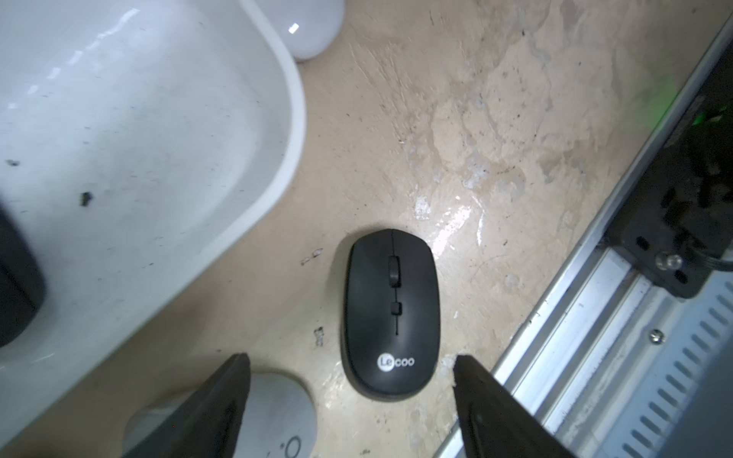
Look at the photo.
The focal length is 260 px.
**Could you estimate how far point (351, 165) is from the camera? No need to be exact.**
around 16cm

**If I drew a straight line from point (391, 247) to point (376, 165), how long would it be? No need to be exact.**
around 5cm

**Taking depth into account, what's the distance between point (351, 165) and point (602, 182)? No need to be exact.**
around 18cm

**what is distance between point (442, 252) and point (585, 92)
No need to be exact.**
around 14cm

**Please tell me the depth of point (585, 92) as seen from the camera. No need to be exact.**
around 17cm

**Point (539, 352) is further than point (391, 247) by how much? No need to be exact.**
around 3cm

